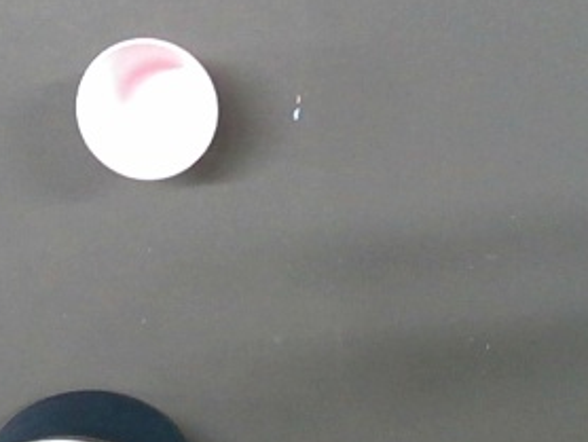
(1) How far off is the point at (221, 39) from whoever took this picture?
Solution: 52.2 centimetres
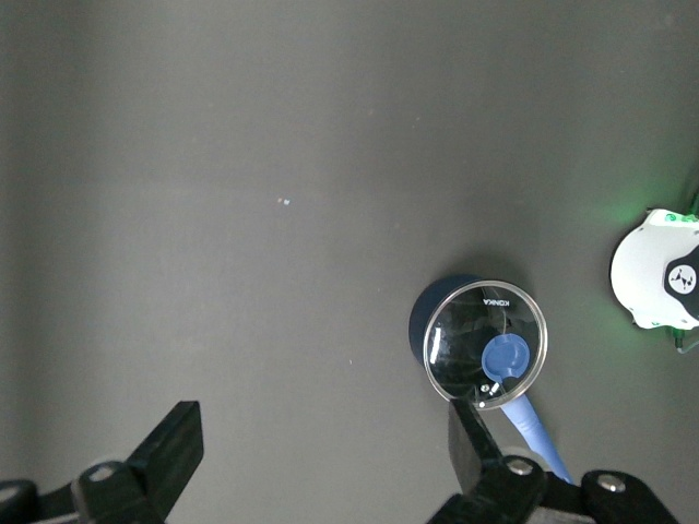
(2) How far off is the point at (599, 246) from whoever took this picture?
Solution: 64.2 centimetres
